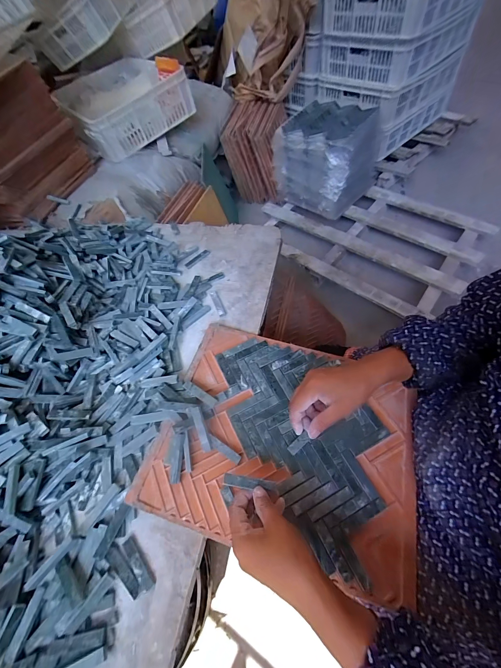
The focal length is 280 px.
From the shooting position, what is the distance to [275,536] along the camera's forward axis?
0.280 meters

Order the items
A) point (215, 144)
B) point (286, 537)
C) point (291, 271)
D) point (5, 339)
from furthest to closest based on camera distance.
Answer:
point (215, 144)
point (291, 271)
point (5, 339)
point (286, 537)

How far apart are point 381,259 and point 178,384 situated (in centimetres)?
96.3

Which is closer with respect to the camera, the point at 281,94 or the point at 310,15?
the point at 310,15

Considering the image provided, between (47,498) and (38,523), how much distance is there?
34 millimetres

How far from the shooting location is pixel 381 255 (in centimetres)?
109.4

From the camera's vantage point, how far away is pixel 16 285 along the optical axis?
503 mm

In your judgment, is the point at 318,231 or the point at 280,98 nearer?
the point at 318,231

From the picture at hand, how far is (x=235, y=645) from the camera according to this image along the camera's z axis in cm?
65.3

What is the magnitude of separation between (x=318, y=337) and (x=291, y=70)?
160.5cm

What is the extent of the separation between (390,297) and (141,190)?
3.200 ft

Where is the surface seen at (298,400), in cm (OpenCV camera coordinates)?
(6.0, 8.4, 35.6)

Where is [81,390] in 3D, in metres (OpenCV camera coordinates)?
(-0.292, 0.097, 0.485)

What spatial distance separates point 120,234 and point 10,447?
1.620 feet

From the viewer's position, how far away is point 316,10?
1225mm

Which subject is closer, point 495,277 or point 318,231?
point 495,277

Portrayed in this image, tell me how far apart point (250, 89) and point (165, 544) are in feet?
7.234

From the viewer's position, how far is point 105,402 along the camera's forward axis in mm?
465

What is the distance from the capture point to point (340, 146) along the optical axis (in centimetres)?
102.3

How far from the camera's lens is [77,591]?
33.4 cm

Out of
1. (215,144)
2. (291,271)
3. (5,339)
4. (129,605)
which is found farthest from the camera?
(215,144)

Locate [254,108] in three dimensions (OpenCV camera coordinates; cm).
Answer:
(2.3, -129.8, 161.9)

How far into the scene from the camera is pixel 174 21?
1.497 metres
